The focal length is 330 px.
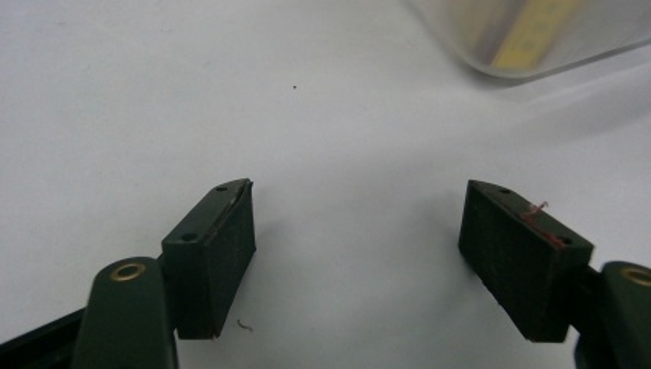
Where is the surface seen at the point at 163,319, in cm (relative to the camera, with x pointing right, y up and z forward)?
(-2.5, -2.1, 5.2)

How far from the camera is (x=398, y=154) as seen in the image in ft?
0.400

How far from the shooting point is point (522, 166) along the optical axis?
0.119 metres

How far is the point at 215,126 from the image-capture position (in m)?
0.129

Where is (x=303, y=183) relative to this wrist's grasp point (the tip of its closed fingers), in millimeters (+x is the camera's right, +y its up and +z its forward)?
(-17, 8, 3)

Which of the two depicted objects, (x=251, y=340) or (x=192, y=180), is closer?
(x=251, y=340)

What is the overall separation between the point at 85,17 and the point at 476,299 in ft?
0.695

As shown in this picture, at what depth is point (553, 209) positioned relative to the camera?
11.0cm

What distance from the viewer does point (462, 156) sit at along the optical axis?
0.121m

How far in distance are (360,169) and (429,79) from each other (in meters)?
0.055

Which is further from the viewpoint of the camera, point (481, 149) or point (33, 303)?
point (481, 149)

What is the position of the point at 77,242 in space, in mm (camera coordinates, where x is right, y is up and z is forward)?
(-80, -18, 106)

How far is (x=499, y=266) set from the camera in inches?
3.00

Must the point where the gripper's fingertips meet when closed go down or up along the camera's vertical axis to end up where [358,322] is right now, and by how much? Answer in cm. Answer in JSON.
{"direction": "down", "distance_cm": 3.1}

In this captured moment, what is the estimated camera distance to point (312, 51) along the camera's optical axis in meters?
0.150

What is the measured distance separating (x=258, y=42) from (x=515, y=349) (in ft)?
0.499

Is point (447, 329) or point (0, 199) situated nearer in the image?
point (447, 329)

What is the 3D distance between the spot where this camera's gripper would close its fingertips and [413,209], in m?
0.020

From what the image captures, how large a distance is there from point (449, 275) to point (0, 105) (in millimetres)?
184

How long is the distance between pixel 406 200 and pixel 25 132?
14.7 cm

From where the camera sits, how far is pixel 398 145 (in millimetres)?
124

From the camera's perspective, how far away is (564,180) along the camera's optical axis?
116 mm

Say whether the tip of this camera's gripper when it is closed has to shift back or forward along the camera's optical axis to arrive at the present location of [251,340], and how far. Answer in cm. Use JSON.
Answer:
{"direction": "back", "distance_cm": 2.2}

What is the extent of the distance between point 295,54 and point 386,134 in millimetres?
58

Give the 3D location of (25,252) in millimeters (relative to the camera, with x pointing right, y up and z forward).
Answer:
(-95, -22, 105)
